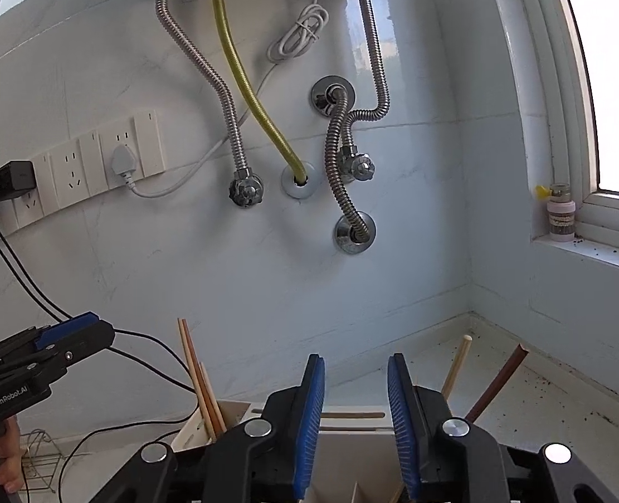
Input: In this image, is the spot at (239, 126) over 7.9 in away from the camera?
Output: Yes.
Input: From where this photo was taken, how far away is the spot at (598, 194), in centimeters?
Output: 36 cm.
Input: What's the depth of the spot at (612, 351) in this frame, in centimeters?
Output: 30 cm.
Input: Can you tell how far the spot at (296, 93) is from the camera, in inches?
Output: 18 in.
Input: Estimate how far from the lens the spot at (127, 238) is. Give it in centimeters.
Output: 44 cm.
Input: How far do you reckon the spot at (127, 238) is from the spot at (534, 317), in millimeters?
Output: 626 mm.
